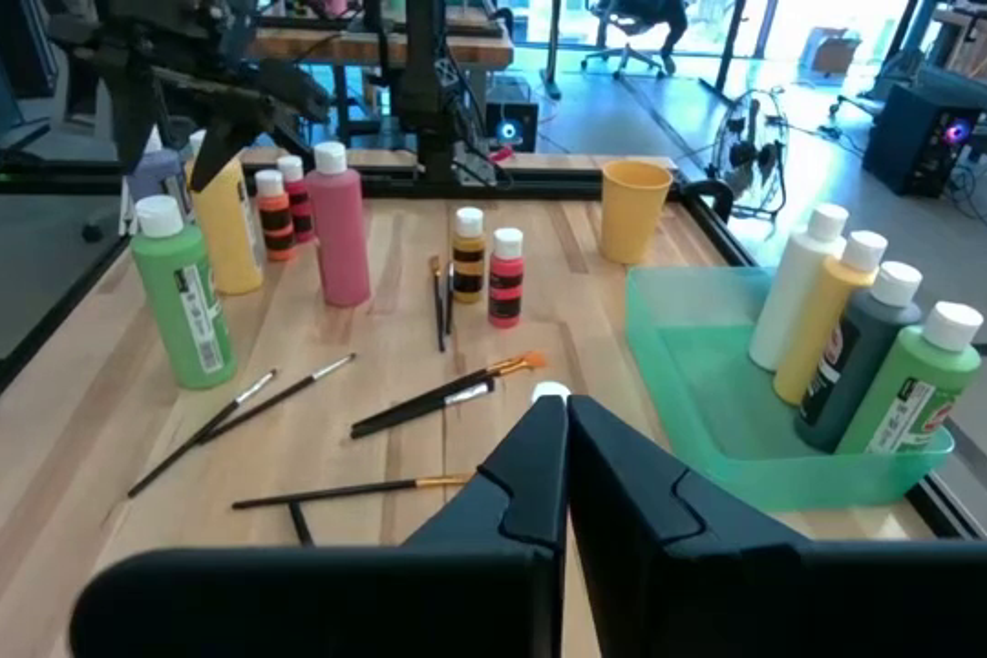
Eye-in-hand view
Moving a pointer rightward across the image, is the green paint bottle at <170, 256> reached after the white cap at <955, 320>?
no
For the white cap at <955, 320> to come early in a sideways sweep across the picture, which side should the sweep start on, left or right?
right
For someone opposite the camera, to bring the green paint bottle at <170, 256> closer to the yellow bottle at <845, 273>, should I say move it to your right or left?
left
